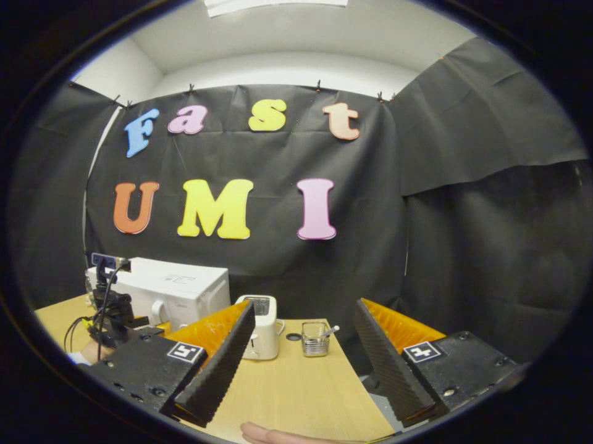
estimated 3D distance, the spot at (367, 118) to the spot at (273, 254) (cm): 98.0
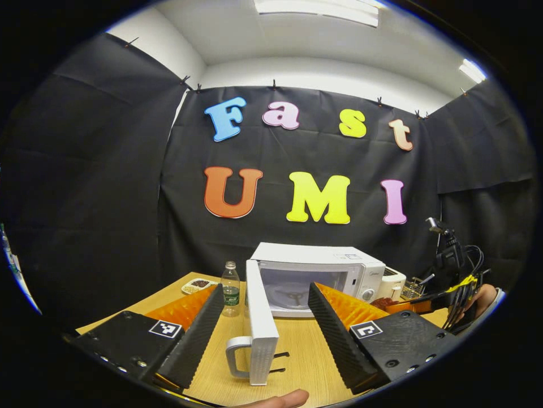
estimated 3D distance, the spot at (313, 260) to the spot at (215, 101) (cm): 114.3
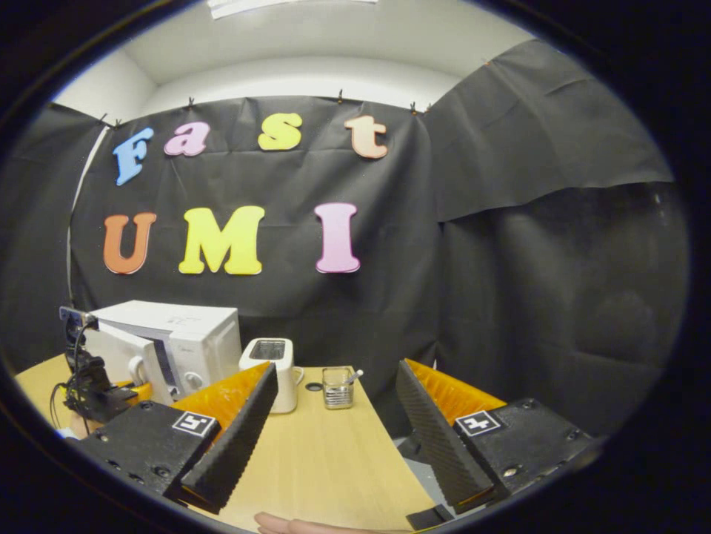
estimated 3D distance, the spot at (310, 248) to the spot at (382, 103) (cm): 98.5
